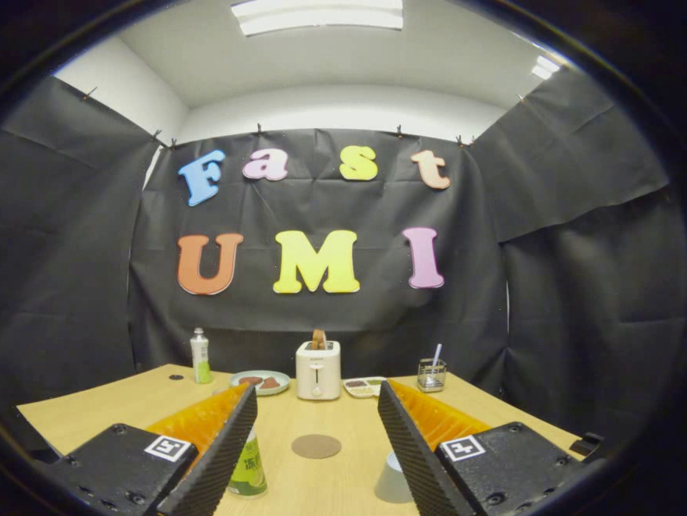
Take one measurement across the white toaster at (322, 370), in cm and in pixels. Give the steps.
True size ≈ 12.3 cm
Edge pixels: (295, 370), (340, 370)
Size in the image = 340 - 295 = 45 px
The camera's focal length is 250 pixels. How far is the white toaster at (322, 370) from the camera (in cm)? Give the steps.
Distance = focal length × true size / size in the image = 250 × 12.3 / 45 = 68.3 cm
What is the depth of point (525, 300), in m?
0.792
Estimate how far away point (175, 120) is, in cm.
117.8
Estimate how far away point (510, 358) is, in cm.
83.1
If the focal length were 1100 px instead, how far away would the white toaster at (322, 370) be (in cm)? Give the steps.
Distance = focal length × true size / size in the image = 1100 × 12.3 / 45 = 300.7 cm
